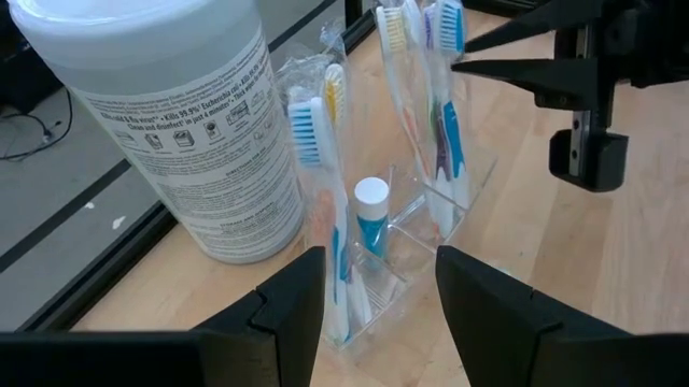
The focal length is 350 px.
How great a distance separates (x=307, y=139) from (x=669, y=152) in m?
0.40

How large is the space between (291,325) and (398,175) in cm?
29.3

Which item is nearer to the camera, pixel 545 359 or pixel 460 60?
pixel 545 359

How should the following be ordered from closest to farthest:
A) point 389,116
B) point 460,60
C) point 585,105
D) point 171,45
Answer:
point 171,45 → point 585,105 → point 460,60 → point 389,116

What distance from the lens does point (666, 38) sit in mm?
179

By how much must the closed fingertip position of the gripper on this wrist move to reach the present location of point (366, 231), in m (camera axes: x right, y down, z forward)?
(0.004, 0.006, 0.139)

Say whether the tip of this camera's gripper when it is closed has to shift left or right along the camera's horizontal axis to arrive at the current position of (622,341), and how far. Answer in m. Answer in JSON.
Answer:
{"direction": "right", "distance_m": 0.024}

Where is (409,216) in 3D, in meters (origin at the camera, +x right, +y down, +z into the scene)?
(0.057, 0.018, 0.321)

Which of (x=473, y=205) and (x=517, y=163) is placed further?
(x=517, y=163)

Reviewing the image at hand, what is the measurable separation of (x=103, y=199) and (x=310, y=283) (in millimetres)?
1639

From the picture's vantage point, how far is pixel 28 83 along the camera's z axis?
1.73 metres

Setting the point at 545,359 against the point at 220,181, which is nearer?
the point at 545,359

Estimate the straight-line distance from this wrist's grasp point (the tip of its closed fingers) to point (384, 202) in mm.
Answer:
116

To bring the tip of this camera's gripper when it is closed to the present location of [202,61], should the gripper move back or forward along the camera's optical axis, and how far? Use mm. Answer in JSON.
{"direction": "forward", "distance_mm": 46}

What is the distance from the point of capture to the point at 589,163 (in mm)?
206

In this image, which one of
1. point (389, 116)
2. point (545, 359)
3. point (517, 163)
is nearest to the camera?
point (545, 359)

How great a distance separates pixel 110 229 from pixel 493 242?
4.746ft

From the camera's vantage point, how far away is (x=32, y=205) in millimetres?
1391

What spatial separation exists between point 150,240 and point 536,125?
40.7 centimetres

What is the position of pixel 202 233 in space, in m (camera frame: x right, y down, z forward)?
(-0.107, 0.027, 0.256)

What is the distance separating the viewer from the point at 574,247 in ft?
0.97

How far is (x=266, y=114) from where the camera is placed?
20.7cm

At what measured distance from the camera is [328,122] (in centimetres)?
14.9

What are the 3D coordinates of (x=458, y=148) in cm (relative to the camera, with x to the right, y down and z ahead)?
(8.3, -3.6, 26.2)

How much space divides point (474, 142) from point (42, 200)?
1726 mm

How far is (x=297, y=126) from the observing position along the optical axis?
144 millimetres

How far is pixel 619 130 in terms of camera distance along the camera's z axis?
1.218 ft
